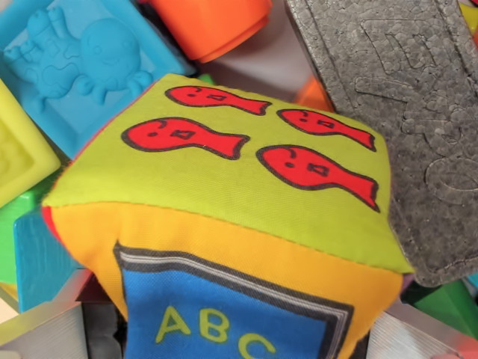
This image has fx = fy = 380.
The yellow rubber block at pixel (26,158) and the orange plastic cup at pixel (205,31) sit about 3.4 in from each other.
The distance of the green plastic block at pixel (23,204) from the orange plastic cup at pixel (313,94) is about 5.2 in.
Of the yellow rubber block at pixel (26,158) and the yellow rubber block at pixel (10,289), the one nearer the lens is the yellow rubber block at pixel (26,158).
